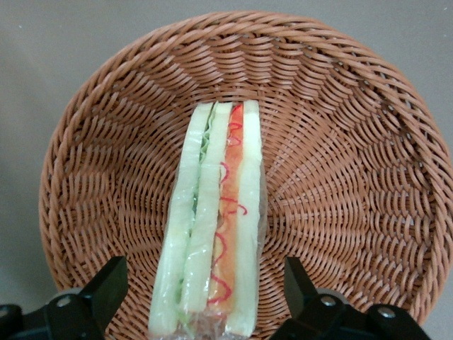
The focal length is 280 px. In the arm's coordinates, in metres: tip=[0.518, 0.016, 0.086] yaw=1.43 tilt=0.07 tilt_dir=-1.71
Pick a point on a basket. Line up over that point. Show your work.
Basket: at (339, 178)
Going straight down, the gripper lands at: (208, 261)
Offset right in the image ≈ 0.098 m
Offset up in the image ≈ 0.038 m
Image right, in the arm's axes = (cos(yaw), sin(yaw)) = (cos(1.43), sin(1.43)) = (0.140, 0.990)
Image up, in the arm's axes = (-sin(yaw), cos(yaw)) = (-0.990, 0.140)
Move = offset right × image right + offset up × image up = 0.098 × (0.140, 0.990) + 0.038 × (-0.990, 0.140) = (-0.024, 0.102) m
Goal = tip + move = (0.518, 0.016) + (-0.024, 0.102) = (0.494, 0.118) m
Distance to move = √((-0.024)² + 0.102²) = 0.105 m
Already lined up (within 0.02 m)? 0.105 ≥ 0.02, so no
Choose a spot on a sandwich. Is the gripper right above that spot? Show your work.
Sandwich: at (216, 226)
Going straight down, the gripper lands at: (208, 261)
Offset right in the image ≈ 0.006 m
Offset up in the image ≈ 0.027 m
Image right, in the arm's axes = (cos(yaw), sin(yaw)) = (cos(1.43), sin(1.43)) = (0.140, 0.990)
Image up, in the arm's axes = (-sin(yaw), cos(yaw)) = (-0.990, 0.140)
Move = offset right × image right + offset up × image up = 0.006 × (0.140, 0.990) + 0.027 × (-0.990, 0.140) = (-0.026, 0.010) m
Goal = tip + move = (0.518, 0.016) + (-0.026, 0.010) = (0.492, 0.026) m
Distance to move = √((-0.026)² + 0.010²) = 0.028 m
Lined up (within 0.02 m)? 0.028 ≥ 0.02, so no
